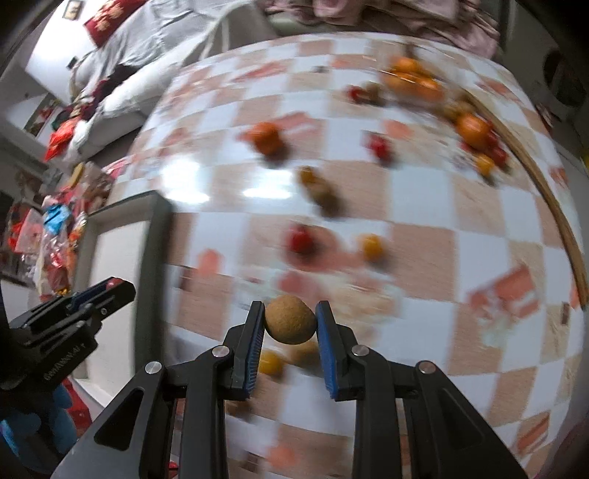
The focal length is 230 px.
The camera sees the surface at (x=373, y=65) at a depth of 240 mm.
The camera is separated from the surface at (x=270, y=293) by 192 mm.
How much farther the surface at (x=430, y=186) is than the surface at (x=476, y=247) from the camera: 26 mm.
